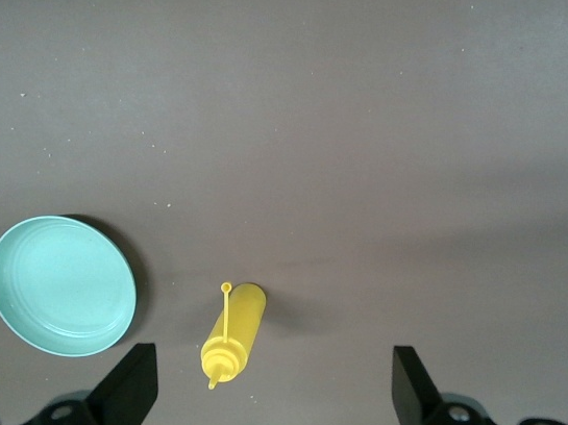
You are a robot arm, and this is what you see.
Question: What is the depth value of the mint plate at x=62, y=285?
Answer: The mint plate at x=62, y=285 sits 56.4 centimeters from the camera.

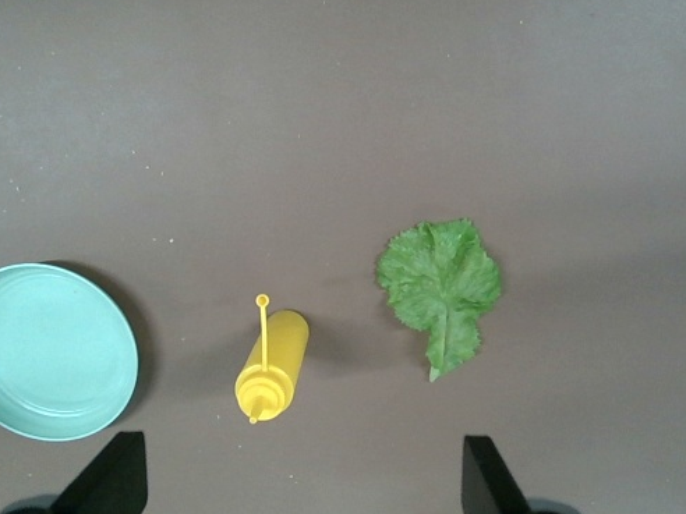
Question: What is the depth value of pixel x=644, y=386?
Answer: Pixel x=644, y=386 sits 56.9 centimeters from the camera.

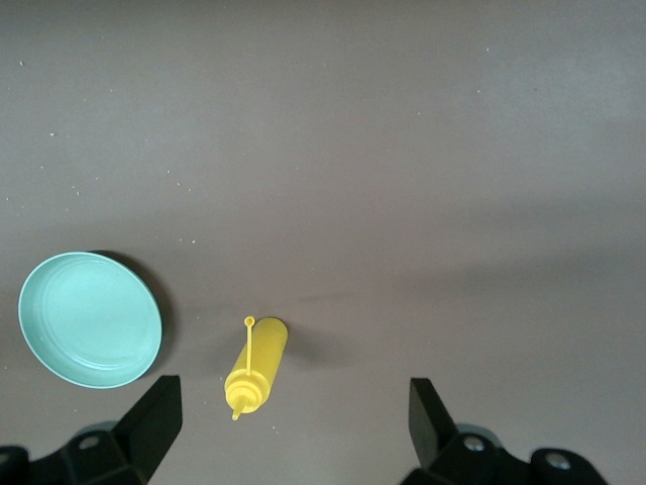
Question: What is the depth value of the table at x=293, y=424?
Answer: The table at x=293, y=424 sits 56.8 centimeters from the camera.

